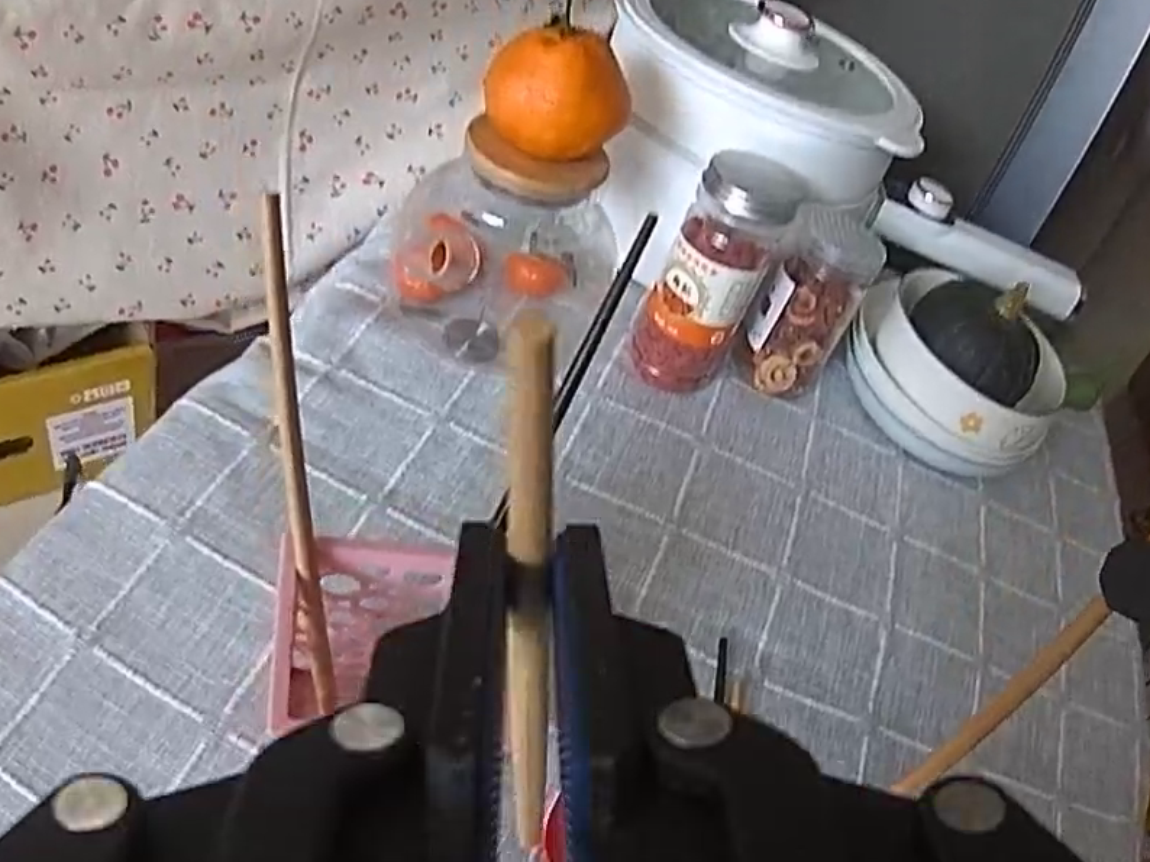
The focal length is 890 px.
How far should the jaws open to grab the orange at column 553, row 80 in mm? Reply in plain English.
That'd be about 73 millimetres.
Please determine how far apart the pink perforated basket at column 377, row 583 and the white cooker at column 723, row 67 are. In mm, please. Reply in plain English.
378 millimetres or so.
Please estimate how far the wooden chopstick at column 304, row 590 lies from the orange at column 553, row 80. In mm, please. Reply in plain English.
Around 283 millimetres, point to point.
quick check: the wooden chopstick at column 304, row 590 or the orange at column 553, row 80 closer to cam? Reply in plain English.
That's the wooden chopstick.
